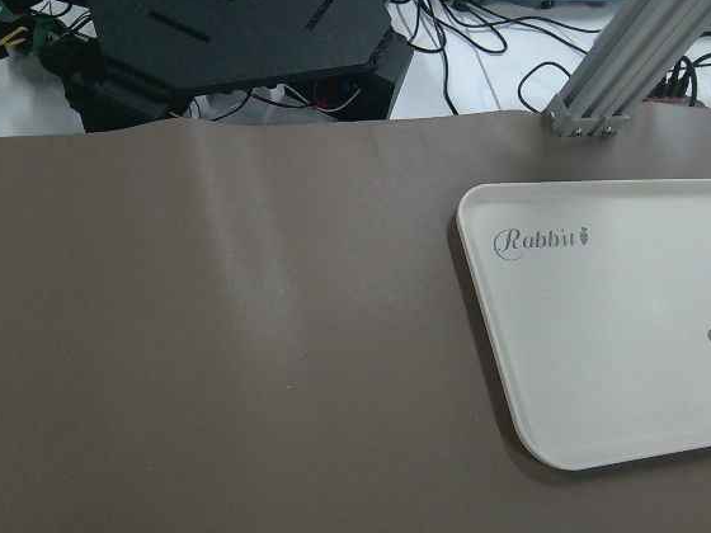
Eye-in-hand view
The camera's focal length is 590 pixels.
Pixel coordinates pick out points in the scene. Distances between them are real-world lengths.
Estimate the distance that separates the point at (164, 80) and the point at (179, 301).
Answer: 17.1 centimetres
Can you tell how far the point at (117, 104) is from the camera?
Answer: 43.7 centimetres
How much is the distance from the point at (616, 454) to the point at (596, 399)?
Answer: 3.9 centimetres
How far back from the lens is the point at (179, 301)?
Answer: 38.5 centimetres
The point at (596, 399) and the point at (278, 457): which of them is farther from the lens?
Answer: The point at (596, 399)
